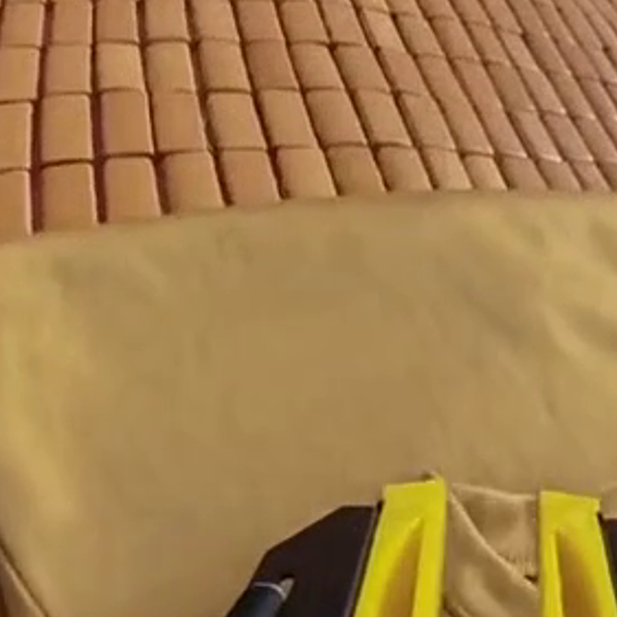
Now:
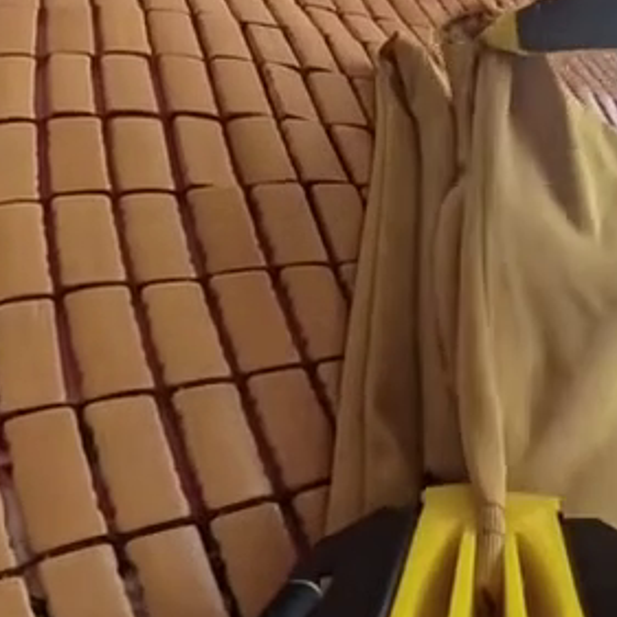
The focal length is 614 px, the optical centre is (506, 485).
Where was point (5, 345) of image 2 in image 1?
out of view
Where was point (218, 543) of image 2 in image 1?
out of view
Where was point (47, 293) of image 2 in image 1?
out of view
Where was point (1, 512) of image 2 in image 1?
out of view
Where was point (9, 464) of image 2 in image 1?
out of view
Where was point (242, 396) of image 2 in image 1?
out of view
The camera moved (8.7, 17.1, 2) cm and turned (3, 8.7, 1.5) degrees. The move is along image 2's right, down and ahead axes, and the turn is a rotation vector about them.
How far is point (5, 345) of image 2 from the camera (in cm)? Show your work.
Match in image 1: out of view, so can't triangulate
Depth by eye ≈ 15.0 cm
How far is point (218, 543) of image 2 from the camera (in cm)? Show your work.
Match in image 1: out of view, so can't triangulate
Depth by eye ≈ 17.5 cm
